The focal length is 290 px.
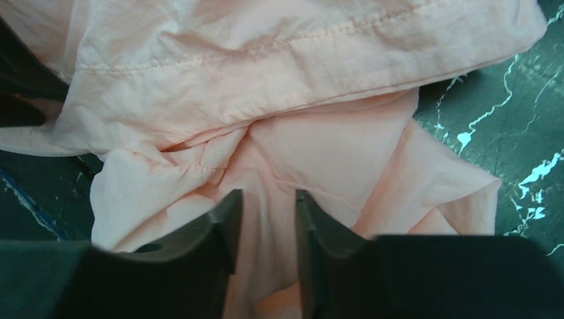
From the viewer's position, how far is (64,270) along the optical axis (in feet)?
0.113

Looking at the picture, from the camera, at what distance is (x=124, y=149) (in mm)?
172

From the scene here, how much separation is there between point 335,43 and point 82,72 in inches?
6.21

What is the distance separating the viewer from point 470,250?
0.108 ft

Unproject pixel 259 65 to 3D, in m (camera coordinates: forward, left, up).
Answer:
(0.152, 0.012, 0.051)

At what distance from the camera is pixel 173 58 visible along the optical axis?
0.531ft

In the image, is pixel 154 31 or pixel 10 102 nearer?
pixel 154 31

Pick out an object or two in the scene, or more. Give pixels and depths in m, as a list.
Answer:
- jacket (279, 80): 0.150 m

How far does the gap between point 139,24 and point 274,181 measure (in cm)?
11.8

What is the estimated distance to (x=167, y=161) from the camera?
0.166m

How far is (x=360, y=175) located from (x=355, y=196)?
1.1 cm

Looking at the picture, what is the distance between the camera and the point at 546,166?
0.503 feet

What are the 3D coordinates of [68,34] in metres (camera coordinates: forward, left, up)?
(0.198, 0.149, 0.089)

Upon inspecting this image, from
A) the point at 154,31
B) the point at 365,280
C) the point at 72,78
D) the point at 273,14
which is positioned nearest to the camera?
the point at 365,280

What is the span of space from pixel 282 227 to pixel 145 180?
81 mm

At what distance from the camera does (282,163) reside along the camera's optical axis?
6.26 inches

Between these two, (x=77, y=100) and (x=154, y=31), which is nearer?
(x=154, y=31)

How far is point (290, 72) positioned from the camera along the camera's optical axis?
14.8 cm
